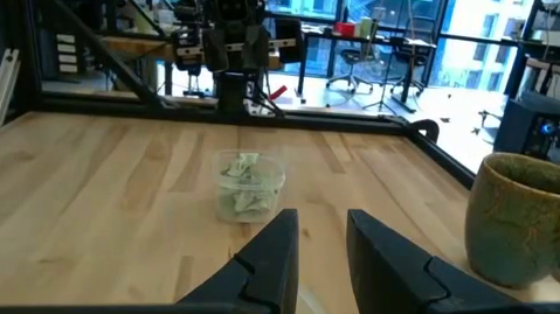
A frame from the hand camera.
the surface at [354, 41] to the surface at [261, 273] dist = 4.1 m
depth of the surface at [482, 57] = 4.4 m
distance from camera to the surface at [354, 41] = 3.9 m
true distance the surface at [502, 64] to the surface at [282, 253] = 5.2 m
